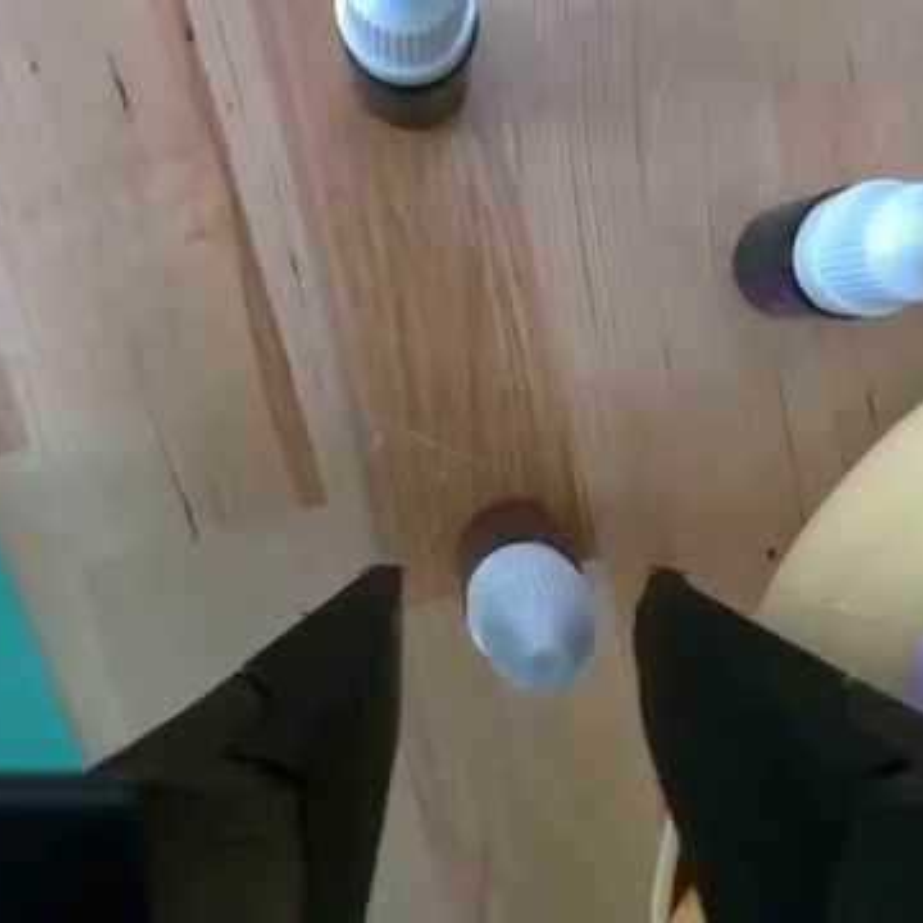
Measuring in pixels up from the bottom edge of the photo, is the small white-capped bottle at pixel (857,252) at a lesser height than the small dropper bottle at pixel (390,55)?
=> Yes.
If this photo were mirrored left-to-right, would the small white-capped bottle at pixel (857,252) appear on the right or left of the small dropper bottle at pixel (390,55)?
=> Left.
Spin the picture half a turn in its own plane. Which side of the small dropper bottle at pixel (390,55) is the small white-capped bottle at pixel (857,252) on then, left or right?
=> Left.
